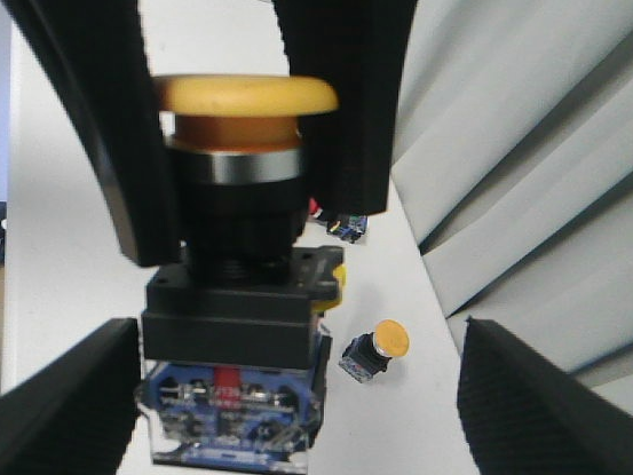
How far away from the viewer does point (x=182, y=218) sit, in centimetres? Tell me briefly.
Looking through the camera, point (x=182, y=218) is about 10.0 centimeters away.

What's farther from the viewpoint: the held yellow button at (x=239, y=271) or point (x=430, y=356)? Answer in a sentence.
Of the held yellow button at (x=239, y=271) and point (x=430, y=356), the more distant from the viewpoint is point (x=430, y=356).

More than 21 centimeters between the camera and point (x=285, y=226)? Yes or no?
No.

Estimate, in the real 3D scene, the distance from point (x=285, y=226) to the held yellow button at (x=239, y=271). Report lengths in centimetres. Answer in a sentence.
Between point (x=285, y=226) and the held yellow button at (x=239, y=271), the distance is 1.2 centimeters.

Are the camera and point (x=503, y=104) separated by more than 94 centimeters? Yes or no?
No.

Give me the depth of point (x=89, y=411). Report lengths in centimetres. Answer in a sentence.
In this image, the depth of point (x=89, y=411) is roughly 9.0 centimeters.

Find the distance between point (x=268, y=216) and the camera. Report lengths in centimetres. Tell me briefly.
The range from the camera to point (x=268, y=216) is 10.0 centimeters.

